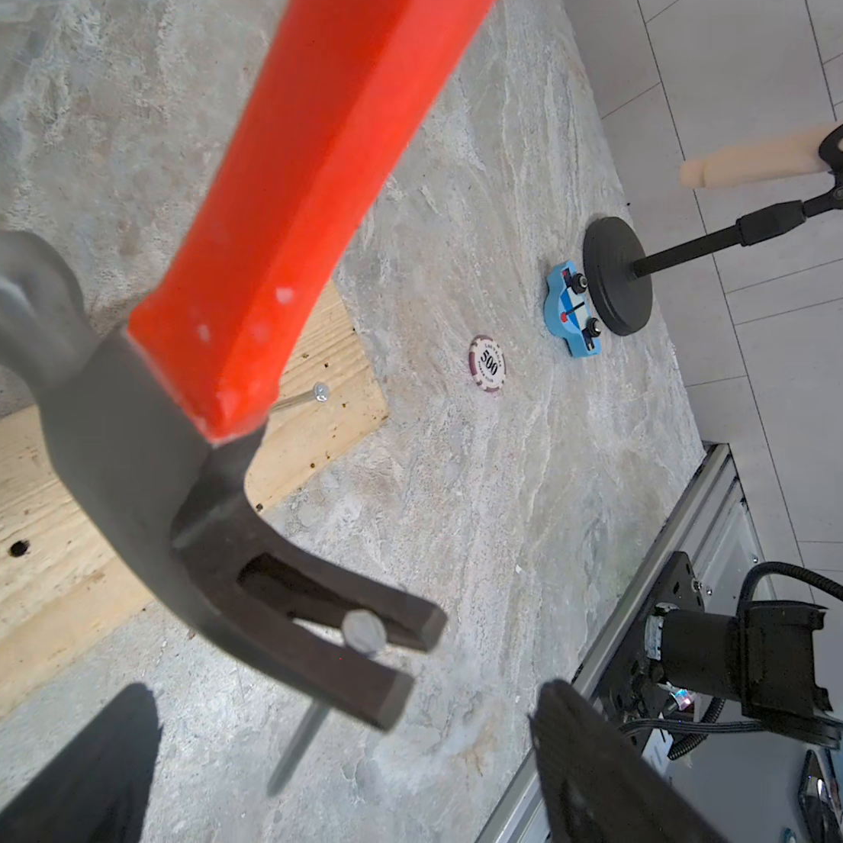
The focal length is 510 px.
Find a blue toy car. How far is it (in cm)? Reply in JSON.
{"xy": [571, 320], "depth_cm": 43.1}
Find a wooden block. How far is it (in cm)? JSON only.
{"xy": [6, 574], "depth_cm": 16.2}
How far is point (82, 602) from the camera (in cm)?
17.3
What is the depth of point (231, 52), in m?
0.283
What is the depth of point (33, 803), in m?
0.065
